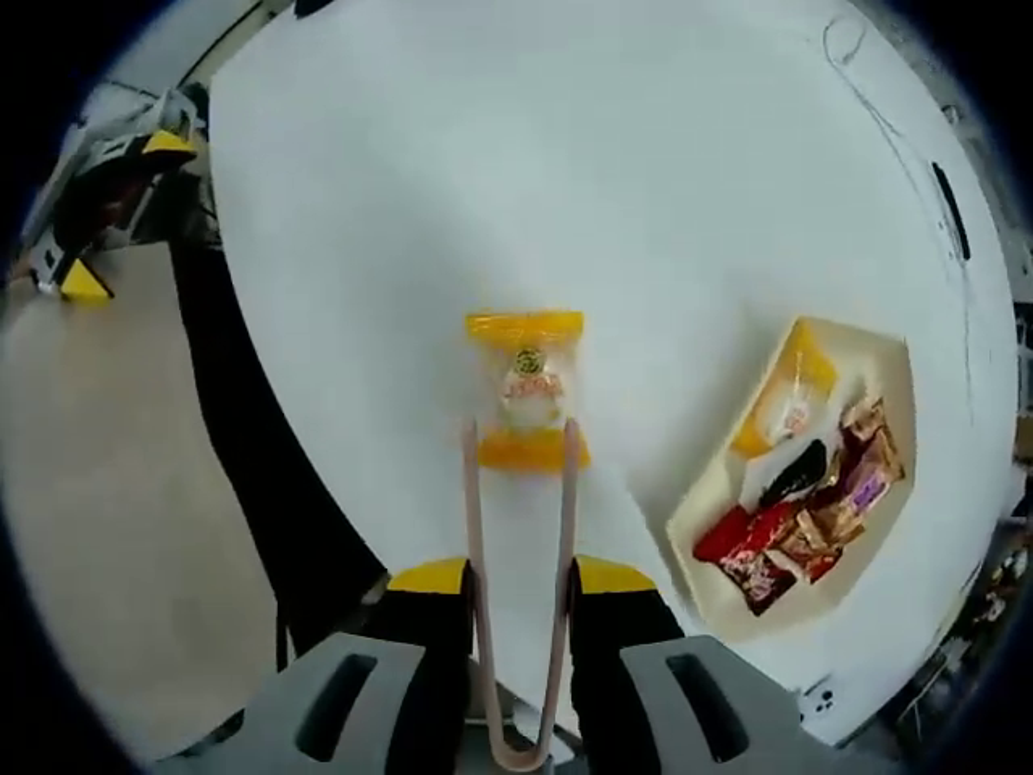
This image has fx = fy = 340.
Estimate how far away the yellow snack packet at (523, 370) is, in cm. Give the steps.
Physical span: about 7.1 cm
Opposite edges: (523, 314), (523, 472)
Span in the image = 472 - 314 = 158 px
Distance from the camera = focal length * physical span / span in the image = 340 * 7.1 / 158 = 15.3 cm
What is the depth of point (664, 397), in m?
0.158
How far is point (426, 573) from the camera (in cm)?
8.5
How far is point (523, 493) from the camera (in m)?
0.173
